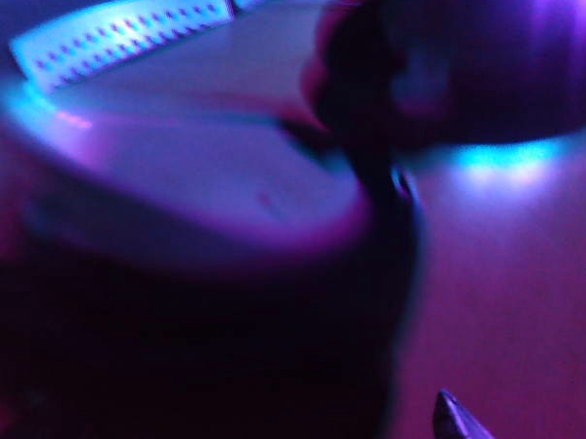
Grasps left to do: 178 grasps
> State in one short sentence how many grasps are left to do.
There are 178 grasps left to do.
> What is the true 3D distance from the point at column 435, row 220 to the spot at column 194, row 193? Tell me briefly.
The distance is about 9.2in.
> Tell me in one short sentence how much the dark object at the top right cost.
I can't tell its price from a photo.
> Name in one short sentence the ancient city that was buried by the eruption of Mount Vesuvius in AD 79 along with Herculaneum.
The city was Pompeii.
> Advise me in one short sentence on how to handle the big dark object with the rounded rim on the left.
Move in slowly and grip it gently, keeping it upright in case there is something inside.
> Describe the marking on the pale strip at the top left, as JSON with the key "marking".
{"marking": "rows of small dark dots"}
